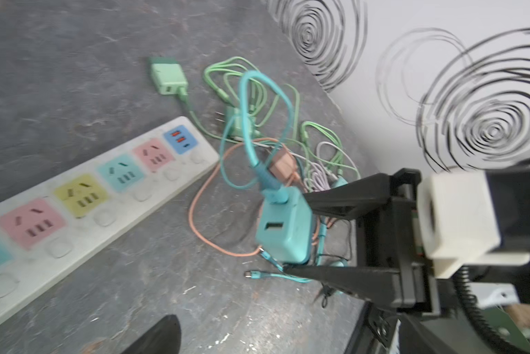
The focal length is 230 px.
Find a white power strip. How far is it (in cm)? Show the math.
Position in the image: (27, 241)
Opposite edges: (40, 184), (92, 255)
Size in the image = √((92 - 40)² + (255 - 184)²) = 88 px
Real size ≈ 8.2 cm
Distance from the camera = focal length × real size / size in the image = 230 × 8.2 / 88 = 21.4 cm
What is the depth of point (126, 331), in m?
0.245
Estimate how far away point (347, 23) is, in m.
0.574
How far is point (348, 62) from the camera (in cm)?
61.4
